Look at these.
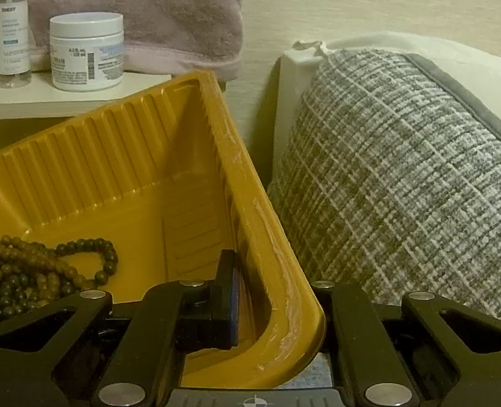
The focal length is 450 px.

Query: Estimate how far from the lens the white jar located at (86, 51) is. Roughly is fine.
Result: About 32 centimeters
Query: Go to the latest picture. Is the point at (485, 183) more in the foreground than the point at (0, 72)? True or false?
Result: True
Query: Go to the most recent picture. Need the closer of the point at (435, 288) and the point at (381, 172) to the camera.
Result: The point at (435, 288)
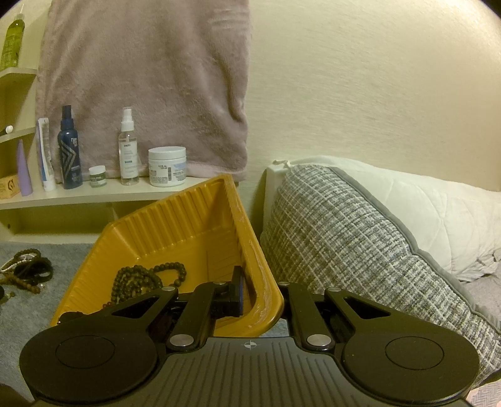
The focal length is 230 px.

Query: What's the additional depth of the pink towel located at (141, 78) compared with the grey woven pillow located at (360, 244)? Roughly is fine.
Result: About 10 centimeters
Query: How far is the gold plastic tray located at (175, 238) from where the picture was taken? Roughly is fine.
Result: About 33 centimeters
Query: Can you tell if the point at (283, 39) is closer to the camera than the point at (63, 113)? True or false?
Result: False
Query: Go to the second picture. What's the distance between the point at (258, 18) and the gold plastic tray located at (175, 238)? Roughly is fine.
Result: About 44 centimeters
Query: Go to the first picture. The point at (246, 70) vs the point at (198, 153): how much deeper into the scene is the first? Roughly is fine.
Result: About 14 centimeters
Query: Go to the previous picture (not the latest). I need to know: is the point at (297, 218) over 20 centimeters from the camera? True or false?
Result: True
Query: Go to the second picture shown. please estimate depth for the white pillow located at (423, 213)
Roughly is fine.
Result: About 37 centimeters
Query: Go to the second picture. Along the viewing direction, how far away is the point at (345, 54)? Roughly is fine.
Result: About 40 centimeters
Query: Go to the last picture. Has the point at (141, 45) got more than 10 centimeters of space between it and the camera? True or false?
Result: True
